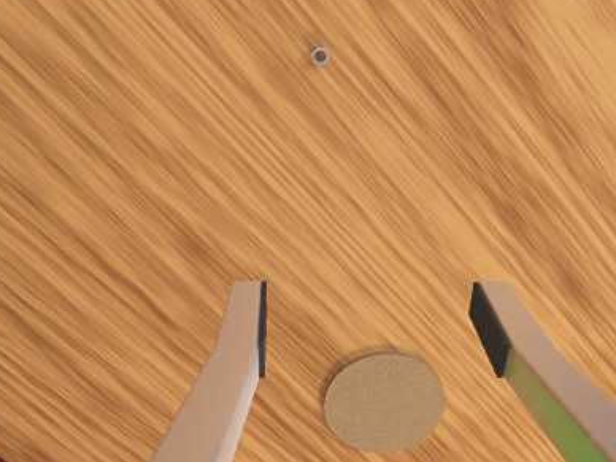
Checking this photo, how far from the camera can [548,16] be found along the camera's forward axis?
0.346 m

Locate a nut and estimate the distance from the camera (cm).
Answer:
(315, 51), 34.3 cm

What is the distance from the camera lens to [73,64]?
346 millimetres

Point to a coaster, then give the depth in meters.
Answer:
[385,402], 0.453 meters

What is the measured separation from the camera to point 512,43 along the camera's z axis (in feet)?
1.153

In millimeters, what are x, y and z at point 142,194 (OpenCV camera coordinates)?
(-107, -24, 382)

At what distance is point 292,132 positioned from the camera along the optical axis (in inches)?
14.52

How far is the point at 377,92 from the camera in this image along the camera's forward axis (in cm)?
36.0

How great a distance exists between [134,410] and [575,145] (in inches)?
14.04

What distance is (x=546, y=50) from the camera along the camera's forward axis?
35.4 cm

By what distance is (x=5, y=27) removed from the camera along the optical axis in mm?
335

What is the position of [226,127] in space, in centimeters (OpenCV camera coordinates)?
(-5.1, -6.4, 36.6)

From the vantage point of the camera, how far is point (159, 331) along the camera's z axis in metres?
0.425
